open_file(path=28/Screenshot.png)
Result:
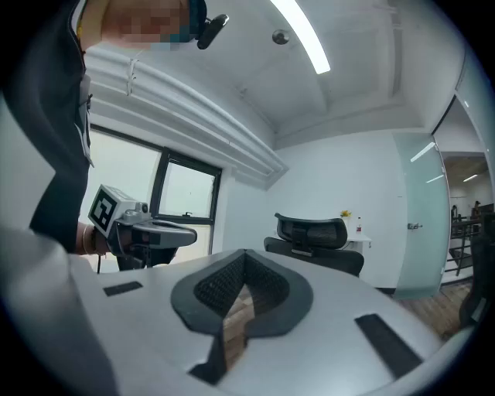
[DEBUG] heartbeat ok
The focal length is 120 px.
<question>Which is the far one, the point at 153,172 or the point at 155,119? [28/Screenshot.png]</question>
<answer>the point at 153,172</answer>
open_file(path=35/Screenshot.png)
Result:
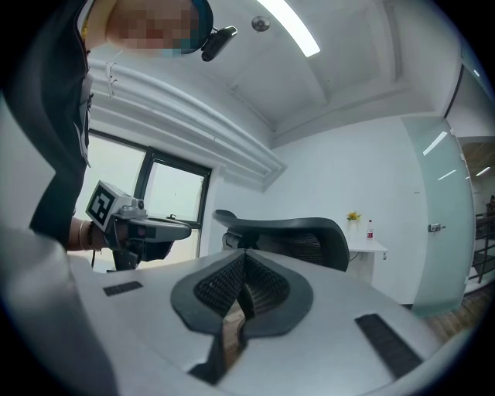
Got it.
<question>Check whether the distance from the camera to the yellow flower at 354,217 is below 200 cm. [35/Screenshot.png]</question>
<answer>yes</answer>
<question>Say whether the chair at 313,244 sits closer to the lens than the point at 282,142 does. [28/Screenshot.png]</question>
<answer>yes</answer>
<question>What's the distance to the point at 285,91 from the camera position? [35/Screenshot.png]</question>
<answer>178.2 cm</answer>
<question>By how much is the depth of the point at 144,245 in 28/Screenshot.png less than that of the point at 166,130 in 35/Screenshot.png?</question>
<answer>104.5 cm</answer>
